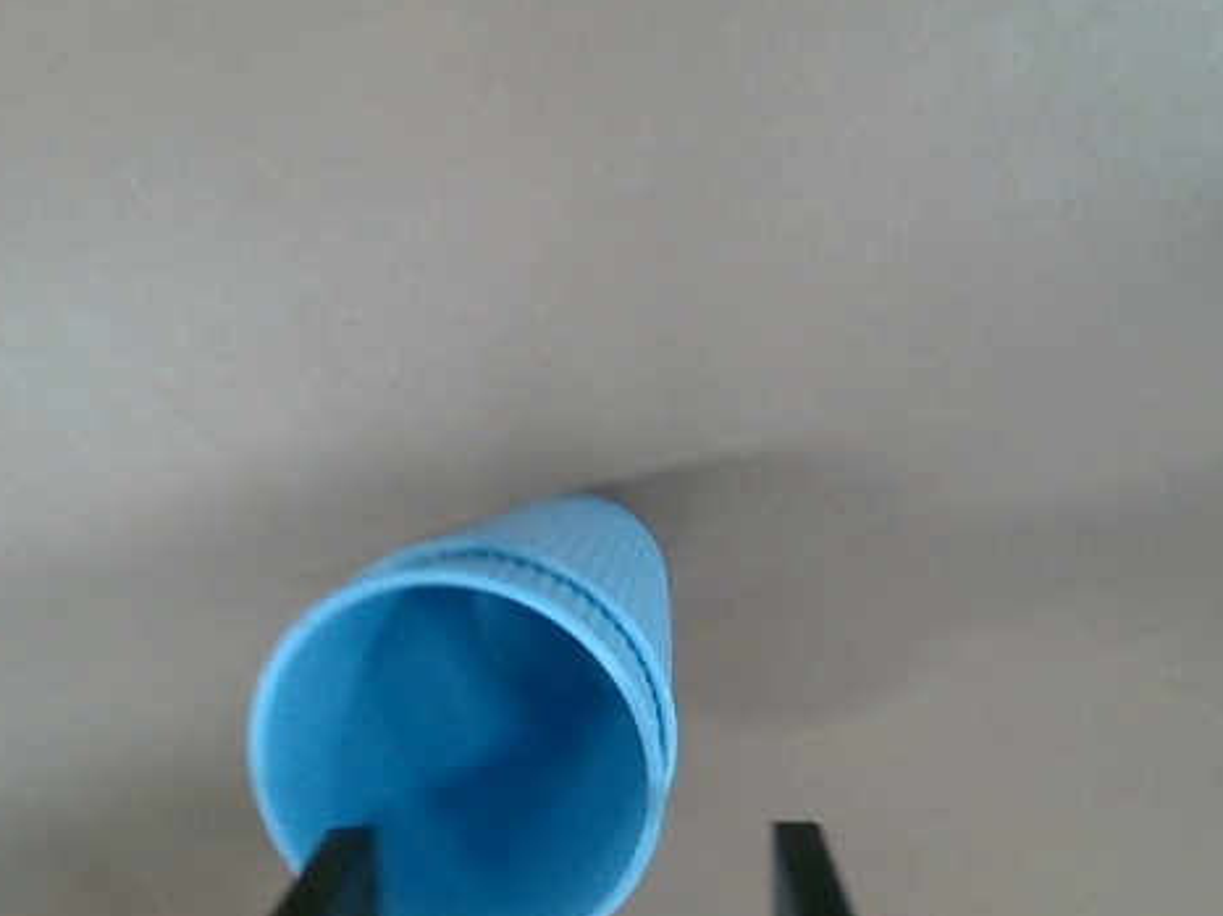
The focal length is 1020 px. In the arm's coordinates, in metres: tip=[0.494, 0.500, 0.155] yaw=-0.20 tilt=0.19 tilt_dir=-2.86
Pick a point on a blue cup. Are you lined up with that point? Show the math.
Blue cup: at (484, 744)
Where the gripper would land: (687, 587)
Offset right in the picture ≈ -0.043 m
Offset up in the picture ≈ -0.021 m
Picture right, in the arm's axes = (cos(yaw), sin(yaw)) = (cos(-0.20), sin(-0.20)) = (0.980, -0.199)
Picture up, in the arm's axes = (-sin(yaw), cos(yaw)) = (0.199, 0.980)
Move = offset right × picture right + offset up × picture up = -0.043 × (0.980, -0.199) + (-0.021) × (0.199, 0.980) = (-0.046, -0.012) m
New position = tip + move = (0.494, 0.500) + (-0.046, -0.012) = (0.448, 0.488) m
Length of the move = √((-0.046)² + (-0.012)²) = 0.048 m
Lined up (within 0.02 m)? 0.048 ≥ 0.02, so no
